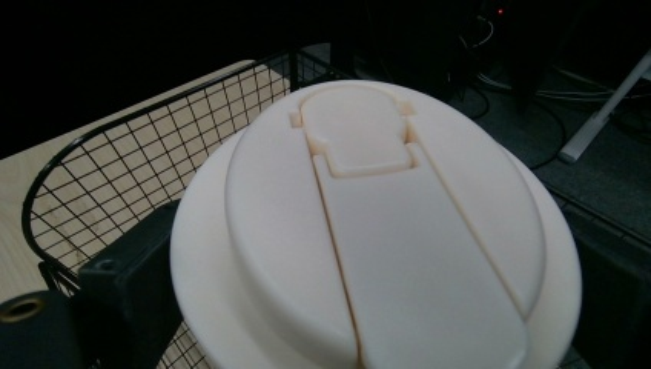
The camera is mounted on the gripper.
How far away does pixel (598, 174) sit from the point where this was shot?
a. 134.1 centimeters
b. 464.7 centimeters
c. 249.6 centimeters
a.
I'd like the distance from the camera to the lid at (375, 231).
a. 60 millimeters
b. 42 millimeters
a.
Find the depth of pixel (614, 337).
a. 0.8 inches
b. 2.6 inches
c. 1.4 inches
b.
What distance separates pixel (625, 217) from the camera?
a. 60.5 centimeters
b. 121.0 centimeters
b.
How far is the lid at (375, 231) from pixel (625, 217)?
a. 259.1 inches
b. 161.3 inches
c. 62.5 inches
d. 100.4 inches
c.
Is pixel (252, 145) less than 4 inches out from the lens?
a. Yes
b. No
a.
